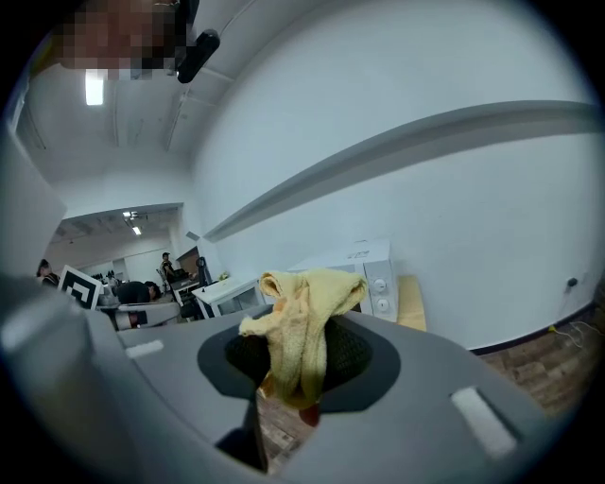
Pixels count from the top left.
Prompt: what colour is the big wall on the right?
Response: the wall is white.

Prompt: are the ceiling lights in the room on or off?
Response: the ceiling lights are on.

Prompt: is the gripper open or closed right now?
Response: looks closed, holding the cloth

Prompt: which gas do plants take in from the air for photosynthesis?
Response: carbon dioxide

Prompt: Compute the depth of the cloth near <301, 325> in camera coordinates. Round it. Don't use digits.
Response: Eight centimetres

